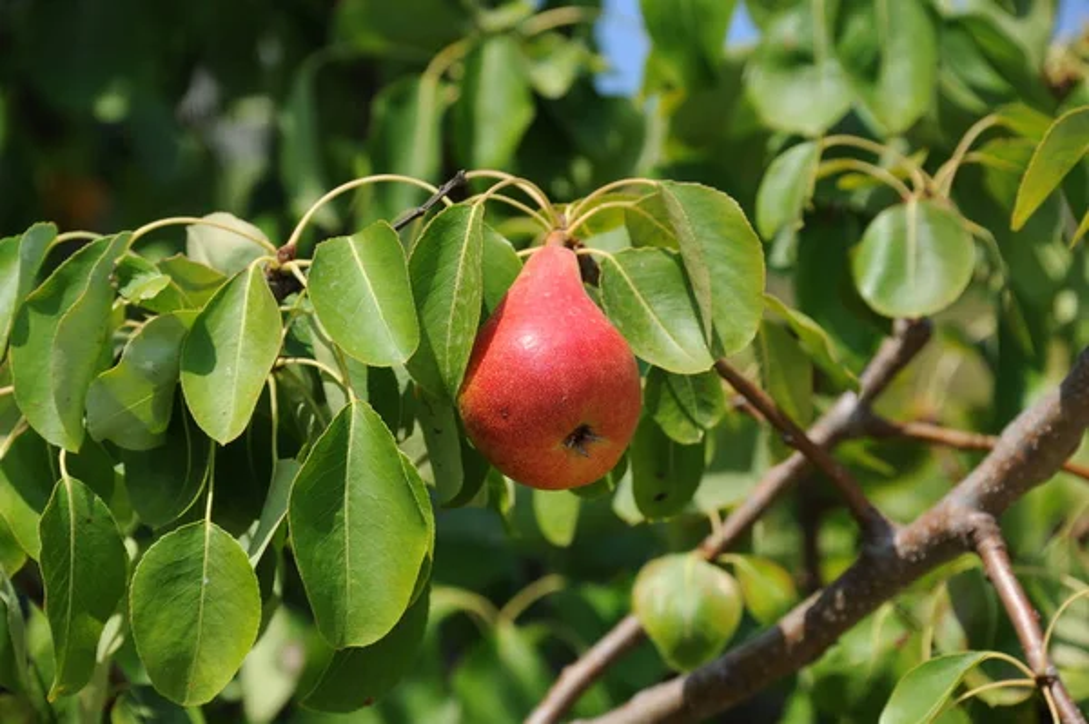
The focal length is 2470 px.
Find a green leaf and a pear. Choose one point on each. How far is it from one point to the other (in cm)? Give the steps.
Green leaf: at (356, 528), depth ≈ 78.2 cm
Pear: at (550, 380), depth ≈ 79.0 cm
Difference across the image ≈ 7.7 cm
Depth difference = 79.0 - 78.2 = 0.8 cm
Straight-line distance = sqrt(difference across the image^2 + depth difference^2) = sqrt(7.7^2 + 0.8^2) = 7.7 cm
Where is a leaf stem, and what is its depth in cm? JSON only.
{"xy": [198, 224], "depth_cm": 87.0}
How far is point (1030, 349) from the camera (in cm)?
123.5
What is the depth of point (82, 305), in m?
0.813
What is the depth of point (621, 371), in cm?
80.3
